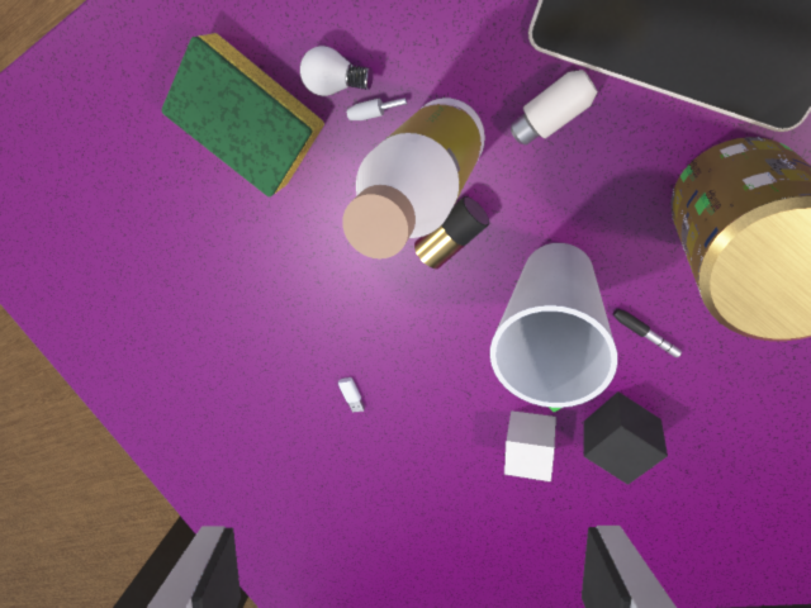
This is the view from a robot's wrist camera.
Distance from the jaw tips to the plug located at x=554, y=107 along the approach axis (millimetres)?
about 252 millimetres
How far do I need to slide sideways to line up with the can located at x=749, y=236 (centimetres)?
right: 15.1 centimetres
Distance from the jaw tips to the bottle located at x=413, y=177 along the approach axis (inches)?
about 6.7 inches
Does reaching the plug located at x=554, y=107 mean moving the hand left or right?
right
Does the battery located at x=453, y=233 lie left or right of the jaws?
right
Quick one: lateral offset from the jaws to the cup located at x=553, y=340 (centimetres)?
right: 9.6 centimetres
